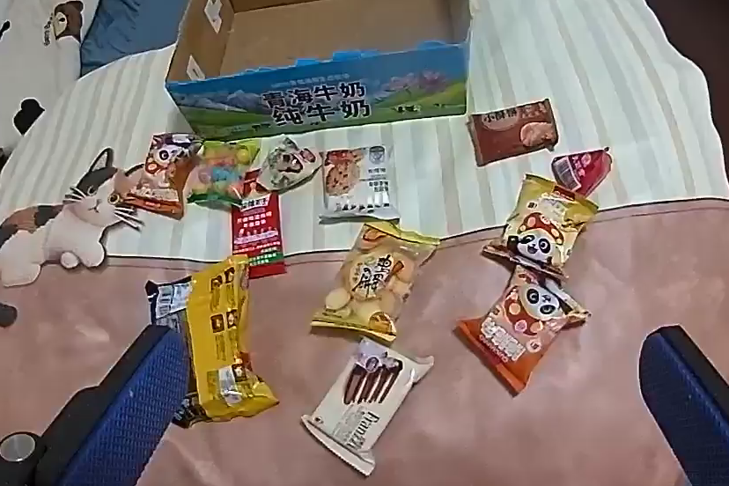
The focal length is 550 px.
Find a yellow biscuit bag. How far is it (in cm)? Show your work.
Pixel: (375, 279)
Edge pixels: (351, 332), (399, 227)
Span in pixels = sqrt((399 - 351)^2 + (332 - 227)^2) = 115 px
Physical span ≈ 11.6 cm
Distance = focal length * physical span / span in pixels = 550 * 11.6 / 115 = 55.5 cm
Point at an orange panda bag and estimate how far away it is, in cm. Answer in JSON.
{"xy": [522, 322], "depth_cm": 48.1}
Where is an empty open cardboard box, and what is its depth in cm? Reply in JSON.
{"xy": [321, 104], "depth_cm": 59.5}
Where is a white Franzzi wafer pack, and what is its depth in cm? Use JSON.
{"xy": [364, 400], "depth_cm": 45.3}
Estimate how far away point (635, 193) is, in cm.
53.0
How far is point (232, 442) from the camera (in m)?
0.44
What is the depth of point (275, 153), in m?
0.62
